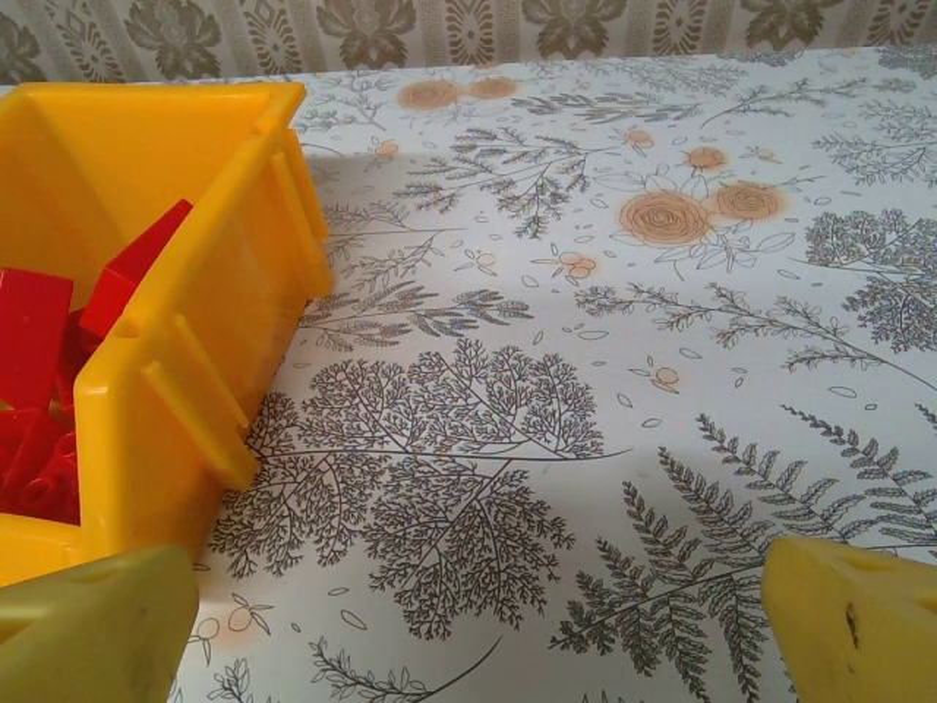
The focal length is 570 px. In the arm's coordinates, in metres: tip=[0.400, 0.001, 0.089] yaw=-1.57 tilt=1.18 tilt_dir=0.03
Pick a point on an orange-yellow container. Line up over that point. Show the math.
Orange-yellow container: pixel (98, 160)
Going straight down, the gripper lands at: (501, 679)
Error right in the picture ≈ -0.155 m
Error up in the picture ≈ 0.183 m
Picture right, in the arm's axes = (cos(yaw), sin(yaw)) = (cos(-1.57), sin(-1.57)) = (0.001, -1.000)
Picture up, in the arm's axes = (-sin(yaw), cos(yaw)) = (1.000, 0.001)
Move = error right · picture right + error up · picture up = -0.155 · (0.001, -1.000) + 0.183 · (1.000, 0.001) = (0.183, 0.155) m
Target = tip + move = (0.400, 0.001) + (0.183, 0.155) = (0.583, 0.156) m
Length of the move = √(0.183² + 0.155²) = 0.240 m
Lined up already (within 0.02 m)? 0.240 ≥ 0.02, so no
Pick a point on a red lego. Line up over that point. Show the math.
Red lego: pixel (128, 267)
Going straight down, the gripper lands at: (501, 679)
Error right in the picture ≈ -0.113 m
Error up in the picture ≈ 0.111 m
Picture right, in the arm's axes = (cos(yaw), sin(yaw)) = (cos(-1.57), sin(-1.57)) = (0.001, -1.000)
Picture up, in the arm's axes = (-sin(yaw), cos(yaw)) = (1.000, 0.001)
Move = error right · picture right + error up · picture up = -0.113 · (0.001, -1.000) + 0.111 · (1.000, 0.001) = (0.111, 0.113) m
Target = tip + move = (0.400, 0.001) + (0.111, 0.113) = (0.511, 0.114) m
Length of the move = √(0.111² + 0.113²) = 0.158 m
Lined up already (within 0.02 m)? 0.158 ≥ 0.02, so no
